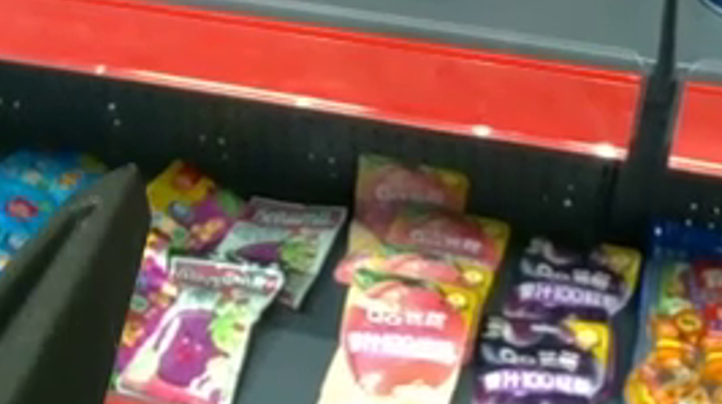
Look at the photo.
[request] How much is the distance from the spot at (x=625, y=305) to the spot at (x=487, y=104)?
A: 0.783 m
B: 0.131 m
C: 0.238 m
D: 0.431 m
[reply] D
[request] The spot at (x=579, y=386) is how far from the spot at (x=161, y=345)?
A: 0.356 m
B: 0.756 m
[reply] A
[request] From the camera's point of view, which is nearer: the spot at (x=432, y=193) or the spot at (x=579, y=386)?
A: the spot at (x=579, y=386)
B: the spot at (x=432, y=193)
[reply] A
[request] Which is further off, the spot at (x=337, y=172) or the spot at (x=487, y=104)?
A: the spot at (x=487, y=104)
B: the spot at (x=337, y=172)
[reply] B
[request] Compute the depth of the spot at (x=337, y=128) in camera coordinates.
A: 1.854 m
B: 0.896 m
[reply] B
